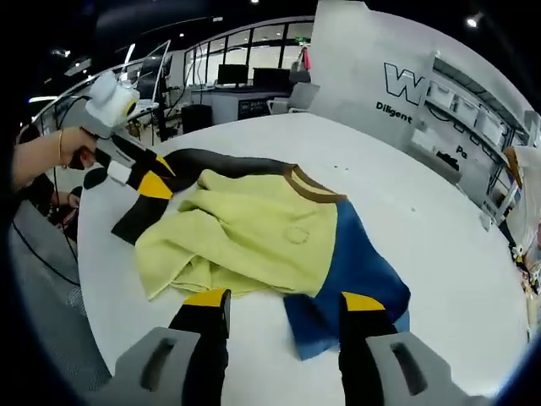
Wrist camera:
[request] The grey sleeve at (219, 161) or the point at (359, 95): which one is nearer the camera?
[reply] the grey sleeve at (219, 161)
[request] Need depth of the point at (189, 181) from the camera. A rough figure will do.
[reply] 31 centimetres
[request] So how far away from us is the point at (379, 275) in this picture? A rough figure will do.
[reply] 21 centimetres
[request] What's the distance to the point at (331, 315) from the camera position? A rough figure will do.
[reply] 15 centimetres
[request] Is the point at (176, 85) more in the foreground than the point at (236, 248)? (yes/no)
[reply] no
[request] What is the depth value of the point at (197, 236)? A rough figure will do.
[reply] 18 centimetres
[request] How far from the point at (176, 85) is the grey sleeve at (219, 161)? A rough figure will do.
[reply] 633 centimetres
